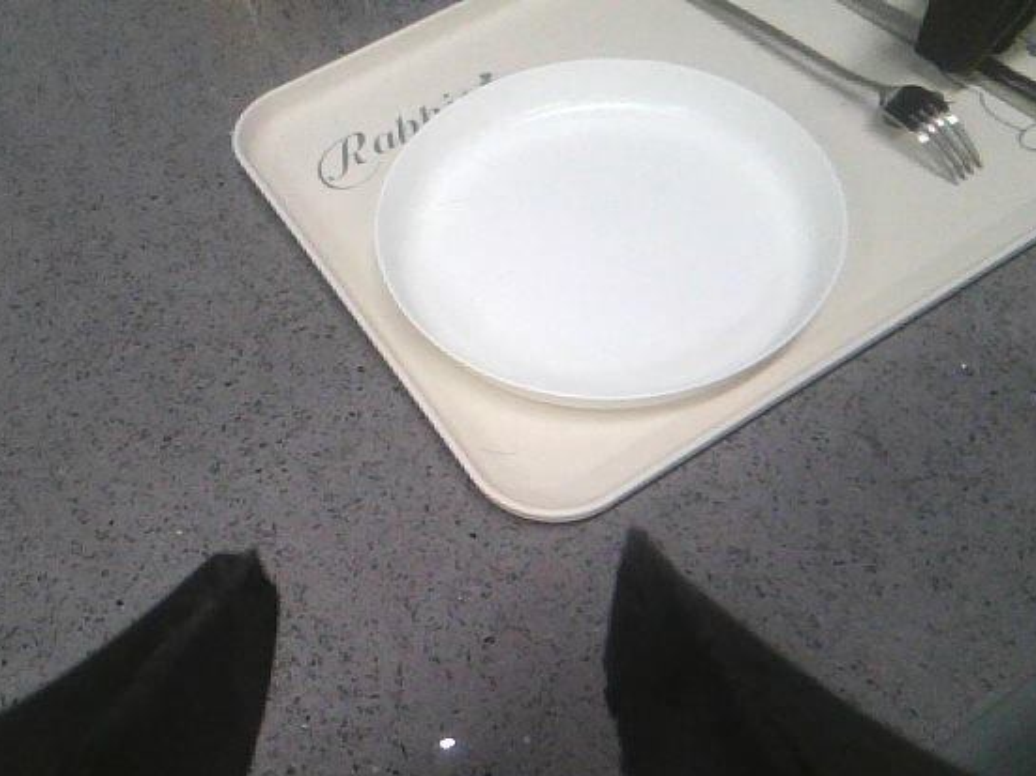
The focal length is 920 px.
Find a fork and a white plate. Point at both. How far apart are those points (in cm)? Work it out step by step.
Fork: at (914, 108), depth: about 39.3 cm
White plate: at (610, 233), depth: about 38.3 cm
Gap in the image plane: about 14.1 cm
Depth gap = 39.3 - 38.3 = 1.0 cm
Straight-line distance = sqrt(gap in the image plane^2 + depth gap^2) = sqrt(14.1^2 + 1.0^2) = 14.1 cm
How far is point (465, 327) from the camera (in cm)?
36.2
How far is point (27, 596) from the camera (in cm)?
32.5
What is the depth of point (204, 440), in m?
0.353
